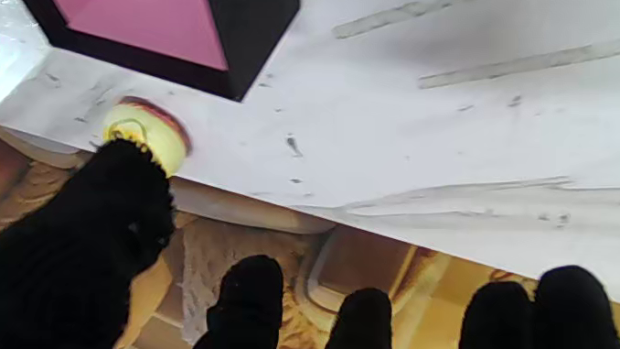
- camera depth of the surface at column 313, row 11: 28.8cm
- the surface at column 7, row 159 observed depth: 88.6cm
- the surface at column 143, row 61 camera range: 27.2cm
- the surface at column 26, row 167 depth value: 88.5cm
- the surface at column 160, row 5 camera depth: 29.3cm
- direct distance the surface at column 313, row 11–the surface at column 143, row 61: 9.8cm
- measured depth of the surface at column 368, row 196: 43.2cm
